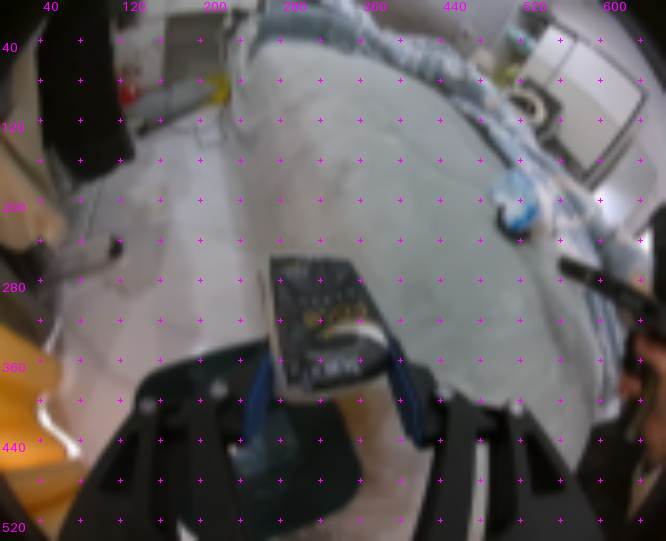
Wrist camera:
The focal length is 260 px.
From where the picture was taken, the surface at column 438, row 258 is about 195 mm away.
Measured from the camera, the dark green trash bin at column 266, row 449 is 413 mm away.
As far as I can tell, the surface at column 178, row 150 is 763 mm from the camera.
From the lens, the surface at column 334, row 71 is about 410 mm away.
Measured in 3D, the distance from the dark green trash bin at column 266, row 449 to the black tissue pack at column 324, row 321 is 461 mm.
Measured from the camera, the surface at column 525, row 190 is 235 mm away.
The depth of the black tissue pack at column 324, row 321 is 114 mm.
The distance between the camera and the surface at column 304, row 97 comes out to 339 mm.
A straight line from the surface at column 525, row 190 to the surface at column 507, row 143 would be 314 mm long.
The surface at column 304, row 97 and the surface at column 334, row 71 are 164 mm apart.
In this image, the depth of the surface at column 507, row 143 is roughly 420 mm.
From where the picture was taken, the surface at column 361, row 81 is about 409 mm away.
